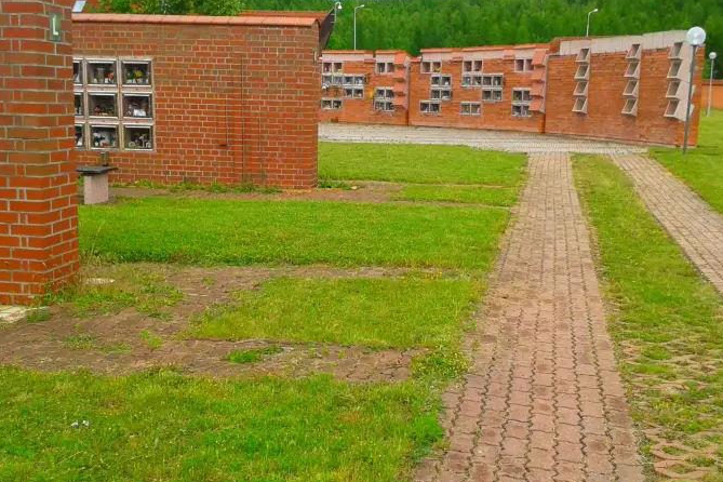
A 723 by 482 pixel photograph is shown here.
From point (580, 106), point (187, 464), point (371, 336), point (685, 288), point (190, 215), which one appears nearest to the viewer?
point (187, 464)

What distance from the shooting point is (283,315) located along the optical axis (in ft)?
21.4

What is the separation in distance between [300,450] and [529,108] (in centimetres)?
3394

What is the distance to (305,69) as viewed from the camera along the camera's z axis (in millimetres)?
14302

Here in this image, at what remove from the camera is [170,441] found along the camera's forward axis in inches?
161

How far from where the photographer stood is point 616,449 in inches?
169

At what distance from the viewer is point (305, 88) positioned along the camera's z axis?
14.4 meters

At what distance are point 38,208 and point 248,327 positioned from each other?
193 cm

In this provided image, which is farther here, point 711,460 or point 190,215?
point 190,215

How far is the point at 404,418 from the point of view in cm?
448

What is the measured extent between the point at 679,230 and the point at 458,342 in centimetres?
656

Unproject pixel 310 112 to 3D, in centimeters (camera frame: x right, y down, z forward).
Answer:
(-81, -203, 1443)

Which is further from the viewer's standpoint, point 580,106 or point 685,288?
point 580,106

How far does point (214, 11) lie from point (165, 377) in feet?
66.6

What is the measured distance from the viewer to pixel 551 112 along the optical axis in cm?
3557

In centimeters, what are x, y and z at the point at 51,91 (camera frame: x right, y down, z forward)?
(-230, -111, 678)

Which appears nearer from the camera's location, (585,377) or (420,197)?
(585,377)

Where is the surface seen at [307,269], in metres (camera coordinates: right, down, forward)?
(-0.50, 0.26, 8.37)

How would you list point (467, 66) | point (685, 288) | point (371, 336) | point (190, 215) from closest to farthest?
point (371, 336) < point (685, 288) < point (190, 215) < point (467, 66)

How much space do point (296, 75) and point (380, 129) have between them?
82.5 feet

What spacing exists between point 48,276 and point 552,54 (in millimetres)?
30916

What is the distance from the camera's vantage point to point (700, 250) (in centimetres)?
1005

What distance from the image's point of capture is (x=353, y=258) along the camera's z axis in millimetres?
8759
